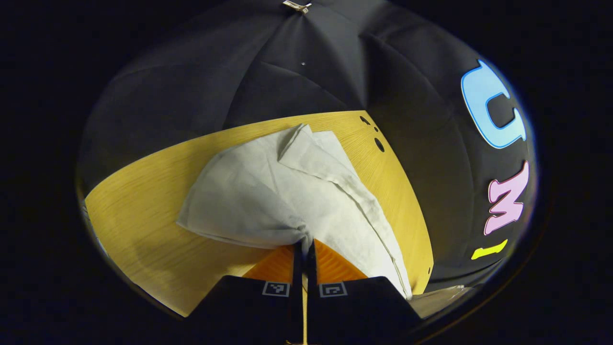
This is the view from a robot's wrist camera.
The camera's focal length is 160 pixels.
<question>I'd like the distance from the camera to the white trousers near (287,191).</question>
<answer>Judging by eye, the white trousers near (287,191) are 14.6 cm from the camera.</answer>
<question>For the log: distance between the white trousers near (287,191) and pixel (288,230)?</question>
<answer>distance from the white trousers near (287,191) to pixel (288,230) is roughly 4.3 cm</answer>
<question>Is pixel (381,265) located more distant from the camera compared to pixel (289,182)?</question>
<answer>yes</answer>
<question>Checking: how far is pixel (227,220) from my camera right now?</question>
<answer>In camera coordinates, pixel (227,220) has a depth of 10.3 cm.</answer>
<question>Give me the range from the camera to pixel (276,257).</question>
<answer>Pixel (276,257) appears at a camera distance of 9.1 cm.</answer>
